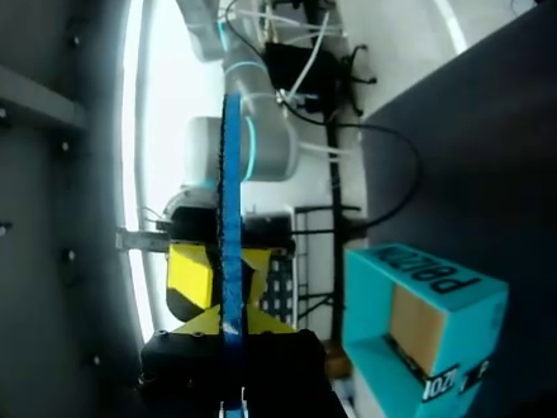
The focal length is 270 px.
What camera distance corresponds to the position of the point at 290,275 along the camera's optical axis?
284.7 centimetres

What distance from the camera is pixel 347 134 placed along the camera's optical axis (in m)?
2.859

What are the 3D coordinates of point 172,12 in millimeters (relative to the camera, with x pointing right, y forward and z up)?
(-1388, 2838, 2844)

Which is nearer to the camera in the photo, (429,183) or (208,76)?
(429,183)

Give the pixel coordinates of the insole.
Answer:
(232, 185)

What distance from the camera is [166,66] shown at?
113.91 inches

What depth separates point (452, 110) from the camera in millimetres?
415

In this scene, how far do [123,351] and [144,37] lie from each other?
438.5cm

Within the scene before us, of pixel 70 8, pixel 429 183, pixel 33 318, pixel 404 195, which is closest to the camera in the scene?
pixel 429 183

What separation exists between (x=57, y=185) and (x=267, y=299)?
2.715m

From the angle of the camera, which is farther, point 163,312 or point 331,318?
point 331,318

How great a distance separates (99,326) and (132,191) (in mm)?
1900

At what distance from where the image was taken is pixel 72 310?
2257mm

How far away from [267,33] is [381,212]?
278.6 centimetres

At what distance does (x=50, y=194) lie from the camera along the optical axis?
2.083 metres

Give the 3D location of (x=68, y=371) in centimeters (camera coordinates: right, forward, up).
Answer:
(-227.8, 190.6, -191.3)

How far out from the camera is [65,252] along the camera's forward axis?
2.286 m

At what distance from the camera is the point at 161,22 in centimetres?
282.5
